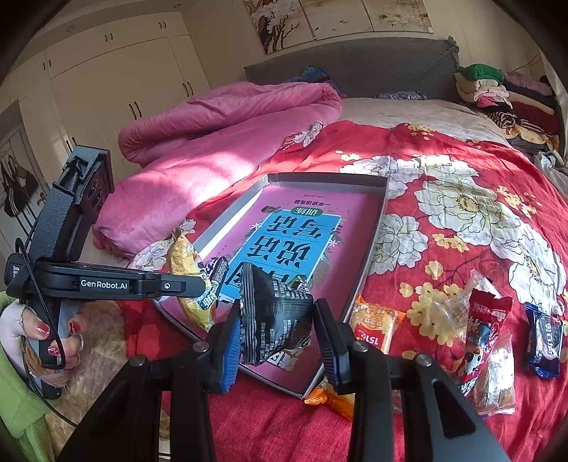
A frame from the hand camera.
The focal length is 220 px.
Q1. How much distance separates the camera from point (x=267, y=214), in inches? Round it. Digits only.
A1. 14

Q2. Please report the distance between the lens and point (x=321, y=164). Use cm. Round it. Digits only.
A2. 42

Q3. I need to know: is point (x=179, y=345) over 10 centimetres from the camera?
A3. Yes

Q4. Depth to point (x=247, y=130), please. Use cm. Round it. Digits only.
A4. 60

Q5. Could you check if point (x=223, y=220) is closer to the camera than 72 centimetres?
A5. Yes

